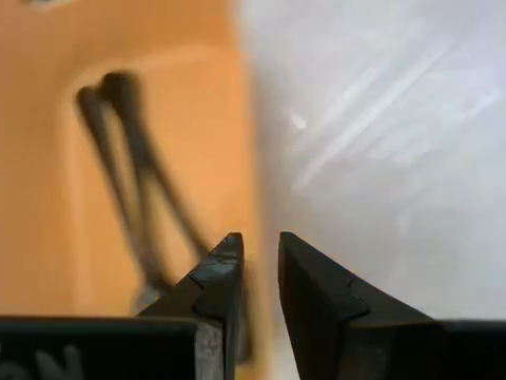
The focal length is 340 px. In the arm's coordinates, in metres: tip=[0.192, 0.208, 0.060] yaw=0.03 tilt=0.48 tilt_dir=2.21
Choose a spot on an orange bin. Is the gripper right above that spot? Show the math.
Orange bin: pixel (12, 190)
Going straight down, the gripper lands at: (284, 234)
Error right in the picture ≈ -0.139 m
Error up in the picture ≈ 0.024 m
Picture right, in the arm's axes = (cos(yaw), sin(yaw)) = (cos(0.03), sin(0.03)) = (1.000, 0.030)
Picture up, in the arm's axes = (-sin(yaw), cos(yaw)) = (-0.030, 1.000)
Move = error right × picture right + error up × picture up = -0.139 × (1.000, 0.030) + 0.024 × (-0.030, 1.000) = (-0.140, 0.020) m
Target = tip + move = (0.192, 0.208) + (-0.140, 0.020) = (0.052, 0.228) m
Length of the move = √((-0.140)² + 0.020²) = 0.141 m
Lined up (within 0.02 m)? 0.141 ≥ 0.02, so no
